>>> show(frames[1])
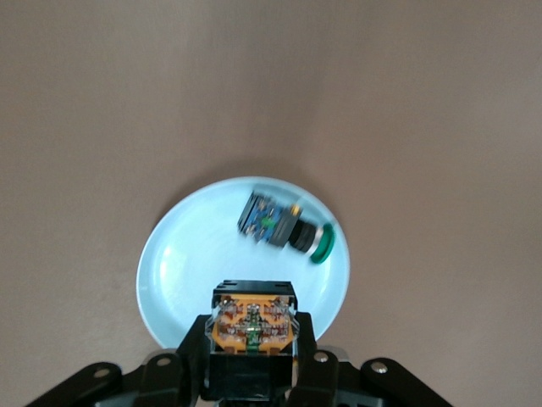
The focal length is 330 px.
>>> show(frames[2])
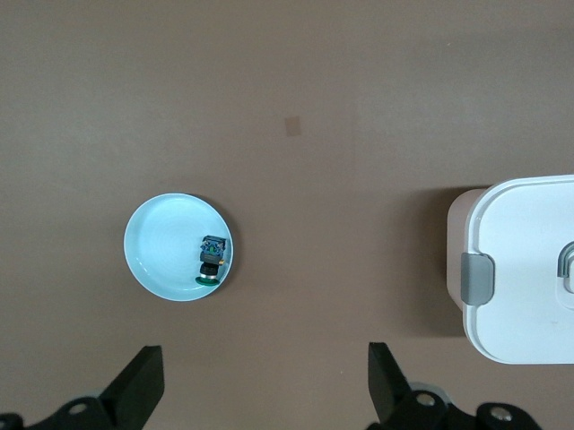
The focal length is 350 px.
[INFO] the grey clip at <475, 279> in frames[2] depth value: 417 millimetres
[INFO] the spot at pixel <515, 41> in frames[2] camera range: 517 millimetres
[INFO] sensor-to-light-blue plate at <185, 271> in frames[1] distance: 288 millimetres
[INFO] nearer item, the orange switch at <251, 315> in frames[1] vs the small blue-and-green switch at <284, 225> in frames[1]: The orange switch
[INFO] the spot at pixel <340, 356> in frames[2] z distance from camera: 609 millimetres
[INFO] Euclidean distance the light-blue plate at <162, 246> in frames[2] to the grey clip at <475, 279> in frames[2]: 477 millimetres
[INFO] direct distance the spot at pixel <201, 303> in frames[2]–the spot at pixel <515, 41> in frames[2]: 651 millimetres
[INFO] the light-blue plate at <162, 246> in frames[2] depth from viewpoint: 594 millimetres
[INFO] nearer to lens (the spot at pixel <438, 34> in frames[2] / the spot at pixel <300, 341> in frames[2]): The spot at pixel <438, 34> in frames[2]
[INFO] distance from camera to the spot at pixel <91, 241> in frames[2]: 602 millimetres
